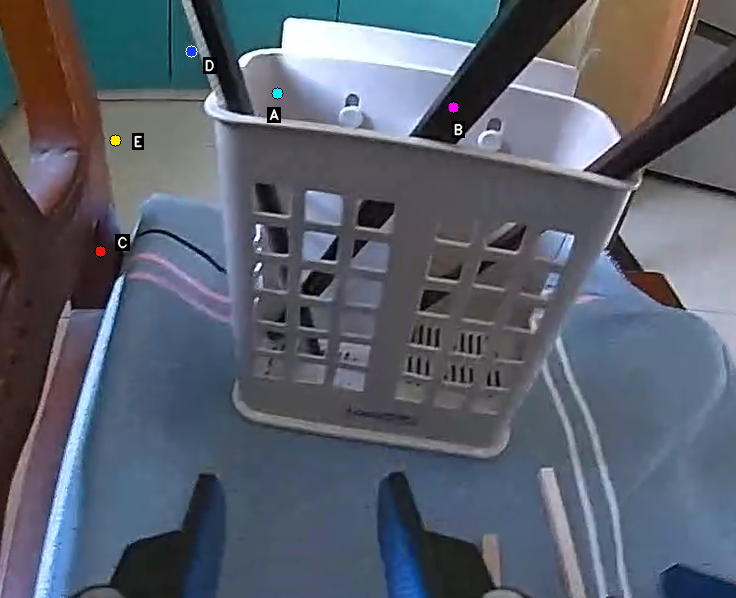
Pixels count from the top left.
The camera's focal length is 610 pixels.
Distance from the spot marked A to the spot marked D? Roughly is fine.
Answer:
roughly 139 cm
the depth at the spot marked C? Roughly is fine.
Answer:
roughly 31 cm
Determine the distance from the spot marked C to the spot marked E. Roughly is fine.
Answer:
roughly 115 cm
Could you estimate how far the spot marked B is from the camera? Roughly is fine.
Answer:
roughly 17 cm
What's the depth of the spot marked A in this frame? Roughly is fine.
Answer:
roughly 23 cm
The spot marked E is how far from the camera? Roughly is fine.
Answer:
roughly 131 cm
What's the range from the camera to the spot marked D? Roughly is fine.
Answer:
roughly 144 cm
